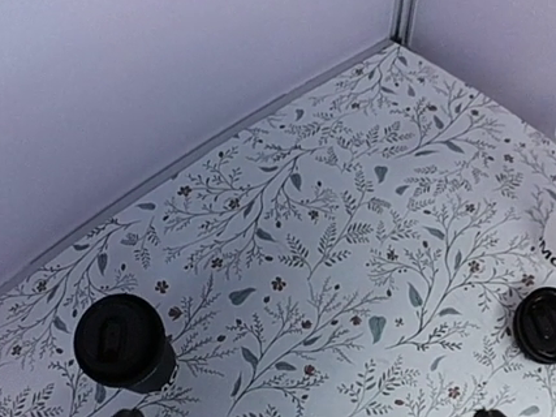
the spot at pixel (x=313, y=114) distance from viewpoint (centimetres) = 68.4
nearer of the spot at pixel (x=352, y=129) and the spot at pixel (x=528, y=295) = spot at pixel (x=528, y=295)
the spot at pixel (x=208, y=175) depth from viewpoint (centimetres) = 62.2
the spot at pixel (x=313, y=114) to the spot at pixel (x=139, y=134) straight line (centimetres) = 26.8
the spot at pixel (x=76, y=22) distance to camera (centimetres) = 42.2
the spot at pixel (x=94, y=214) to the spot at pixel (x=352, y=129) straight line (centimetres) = 40.0
